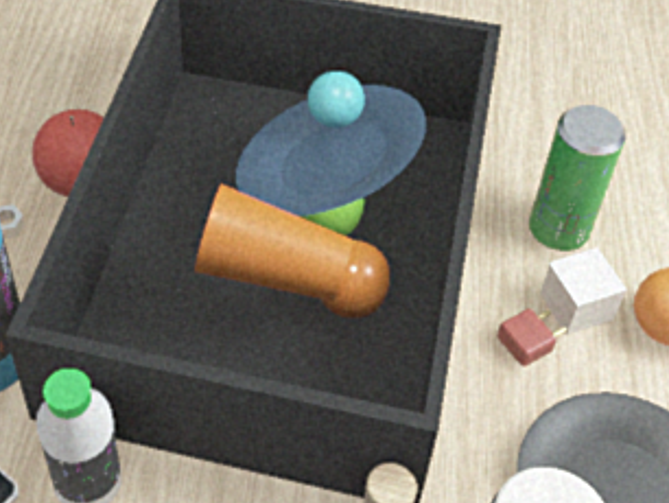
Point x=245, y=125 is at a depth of 1085 millimetres.
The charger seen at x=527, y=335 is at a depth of 945 millimetres.
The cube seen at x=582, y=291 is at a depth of 946 millimetres.
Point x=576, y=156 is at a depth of 925 millimetres.
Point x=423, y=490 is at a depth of 847 millimetres.
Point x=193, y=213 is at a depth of 1020 millimetres.
